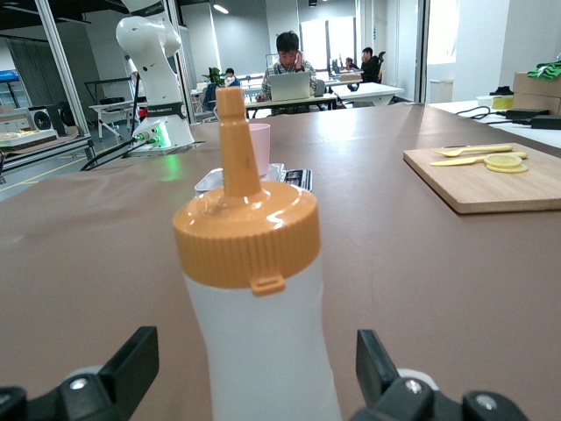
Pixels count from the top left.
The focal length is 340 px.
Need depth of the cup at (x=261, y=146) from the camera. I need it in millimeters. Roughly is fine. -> 569 mm
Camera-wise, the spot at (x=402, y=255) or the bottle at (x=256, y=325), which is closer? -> the bottle at (x=256, y=325)
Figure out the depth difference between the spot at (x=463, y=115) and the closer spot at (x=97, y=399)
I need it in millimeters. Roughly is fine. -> 1125 mm
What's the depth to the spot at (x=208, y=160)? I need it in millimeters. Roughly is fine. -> 945 mm
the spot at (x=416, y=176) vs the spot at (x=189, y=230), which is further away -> the spot at (x=416, y=176)
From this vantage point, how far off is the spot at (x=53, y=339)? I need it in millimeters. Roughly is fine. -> 303 mm
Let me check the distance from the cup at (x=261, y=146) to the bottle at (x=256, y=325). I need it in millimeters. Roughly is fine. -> 483 mm
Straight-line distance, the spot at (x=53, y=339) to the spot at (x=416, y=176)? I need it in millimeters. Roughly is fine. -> 587 mm
